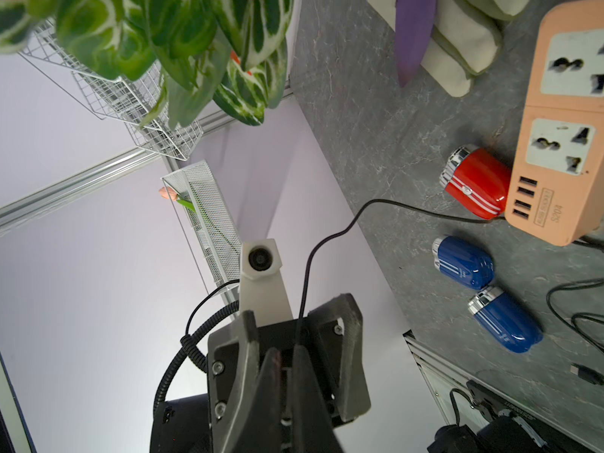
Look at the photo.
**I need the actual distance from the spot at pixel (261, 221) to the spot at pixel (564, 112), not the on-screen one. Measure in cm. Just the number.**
60.1

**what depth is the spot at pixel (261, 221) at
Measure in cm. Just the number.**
70.4

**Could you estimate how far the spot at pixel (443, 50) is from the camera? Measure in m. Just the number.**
0.254

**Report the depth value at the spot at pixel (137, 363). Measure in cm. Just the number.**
62.2

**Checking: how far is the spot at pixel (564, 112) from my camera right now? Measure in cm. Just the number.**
18.1

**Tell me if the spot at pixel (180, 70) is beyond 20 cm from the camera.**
No

